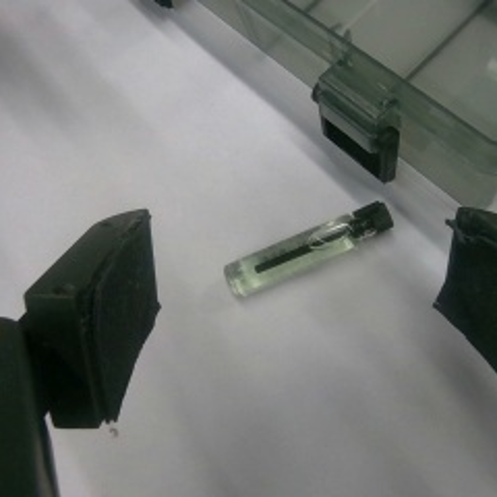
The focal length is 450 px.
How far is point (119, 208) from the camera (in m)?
0.163
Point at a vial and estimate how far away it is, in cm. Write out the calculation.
Pixel: (264, 268)
Edges: (228, 283), (388, 215)
Size in pixels = sqrt((388 - 228)**2 + (283 - 215)**2) = 174 px
Actual size ~ 5.2 cm
Distance = focal length * actual size / size in pixels = 450 * 5.2 / 174 = 13.4 cm
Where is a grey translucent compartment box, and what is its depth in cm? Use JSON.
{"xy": [450, 79], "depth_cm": 14.1}
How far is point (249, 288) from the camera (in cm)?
13.9
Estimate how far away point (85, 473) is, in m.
0.138
